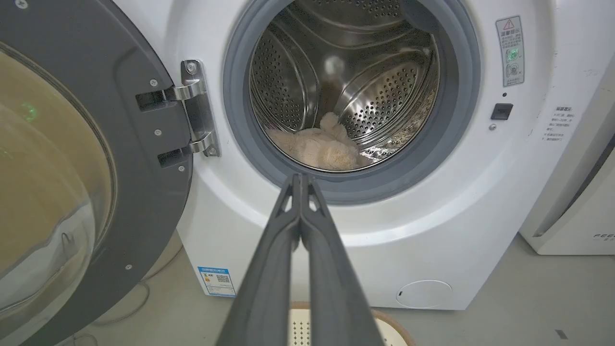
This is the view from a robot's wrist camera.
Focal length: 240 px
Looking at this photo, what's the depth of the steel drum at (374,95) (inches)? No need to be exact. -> about 26 in
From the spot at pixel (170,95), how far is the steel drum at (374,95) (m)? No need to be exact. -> about 0.54 m
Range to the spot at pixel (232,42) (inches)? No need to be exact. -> about 11 in
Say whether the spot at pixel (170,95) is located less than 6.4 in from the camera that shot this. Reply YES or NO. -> NO
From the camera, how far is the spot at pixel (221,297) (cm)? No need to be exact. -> about 59 cm
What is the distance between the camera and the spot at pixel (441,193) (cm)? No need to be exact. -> about 38 cm
